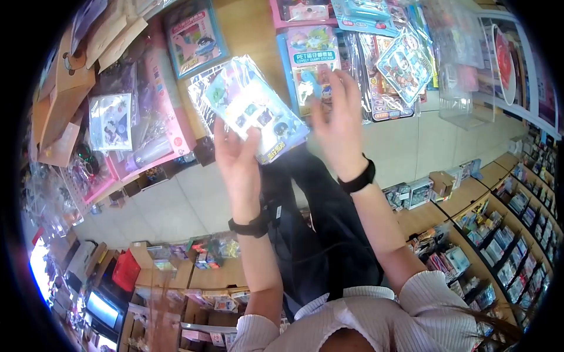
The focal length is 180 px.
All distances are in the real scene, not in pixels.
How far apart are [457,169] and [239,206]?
6.992ft

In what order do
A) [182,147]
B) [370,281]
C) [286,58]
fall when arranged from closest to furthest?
[286,58], [182,147], [370,281]

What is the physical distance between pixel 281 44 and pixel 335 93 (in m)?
0.117

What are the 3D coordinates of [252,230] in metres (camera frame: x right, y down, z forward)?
(-0.066, 0.079, 0.279)

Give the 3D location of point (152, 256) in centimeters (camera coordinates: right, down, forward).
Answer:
(-136.4, 72.7, 123.4)

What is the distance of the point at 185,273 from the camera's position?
1.261 m

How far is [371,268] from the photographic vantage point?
372mm

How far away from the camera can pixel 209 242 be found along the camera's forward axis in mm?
1244

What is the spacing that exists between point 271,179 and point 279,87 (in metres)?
0.374

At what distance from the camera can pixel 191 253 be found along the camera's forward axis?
4.072ft

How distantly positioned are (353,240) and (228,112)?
1.430 ft

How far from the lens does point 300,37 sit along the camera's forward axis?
205mm

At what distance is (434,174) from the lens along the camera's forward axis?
1336mm

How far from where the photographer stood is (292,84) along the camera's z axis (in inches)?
9.82

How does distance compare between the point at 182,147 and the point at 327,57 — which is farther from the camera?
the point at 182,147

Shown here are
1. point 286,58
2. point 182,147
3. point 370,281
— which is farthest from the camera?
point 370,281

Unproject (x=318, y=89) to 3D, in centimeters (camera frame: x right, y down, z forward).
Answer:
(3.7, -14.2, 25.4)

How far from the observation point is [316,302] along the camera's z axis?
0.343 meters

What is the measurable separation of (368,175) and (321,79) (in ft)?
0.533

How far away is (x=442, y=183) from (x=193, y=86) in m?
1.895

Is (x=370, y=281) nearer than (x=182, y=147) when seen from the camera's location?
No

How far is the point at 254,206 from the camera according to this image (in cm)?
27.5
